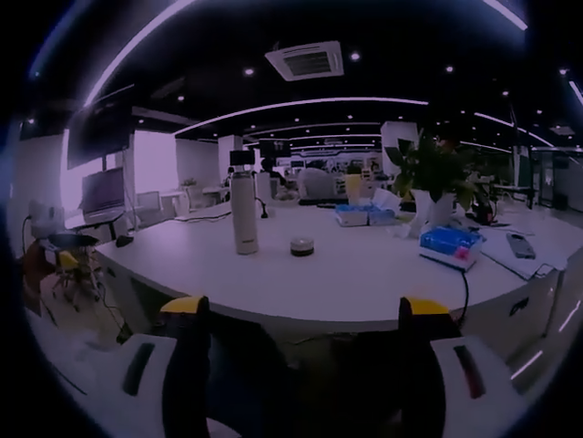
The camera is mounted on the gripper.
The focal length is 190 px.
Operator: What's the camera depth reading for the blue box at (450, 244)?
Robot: approx. 317 mm
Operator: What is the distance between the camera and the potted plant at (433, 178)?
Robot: approx. 477 mm
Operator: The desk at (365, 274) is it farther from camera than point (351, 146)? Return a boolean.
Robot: false
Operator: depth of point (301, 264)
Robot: approx. 416 mm
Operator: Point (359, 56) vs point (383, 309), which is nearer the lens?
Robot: point (383, 309)
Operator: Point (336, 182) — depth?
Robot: approx. 2499 mm
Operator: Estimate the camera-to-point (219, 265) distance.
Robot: approx. 411 mm
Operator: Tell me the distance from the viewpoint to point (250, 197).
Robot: approx. 460 mm
